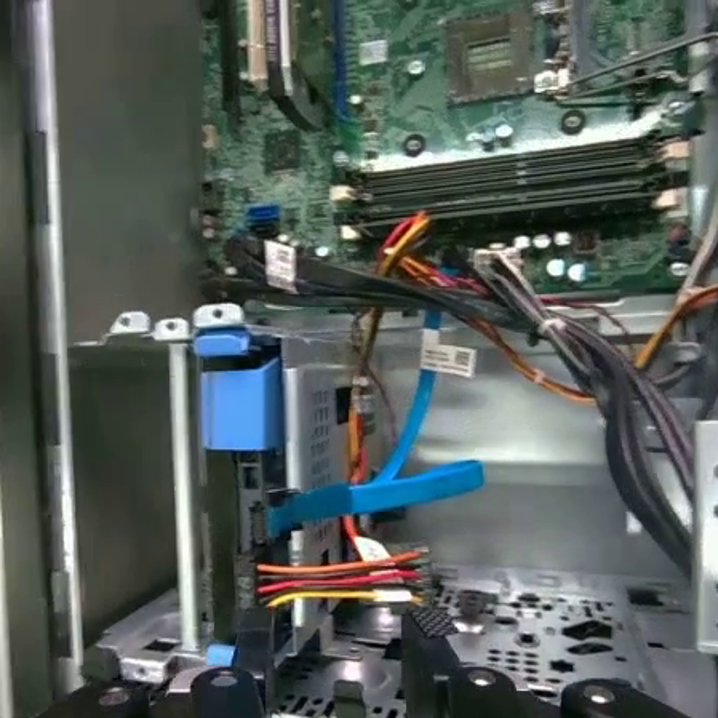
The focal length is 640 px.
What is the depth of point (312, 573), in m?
0.20
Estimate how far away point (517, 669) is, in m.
0.24
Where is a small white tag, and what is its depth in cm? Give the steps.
Location: (280, 256)
Endpoints: (279, 243), (279, 287)
Size in the image = 287 - 243 = 44 px
Real size ~ 2.0 cm
Depth = focal length * real size / size in the image = 640 * 2.0 / 44 = 29.1 cm
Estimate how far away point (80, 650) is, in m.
0.22
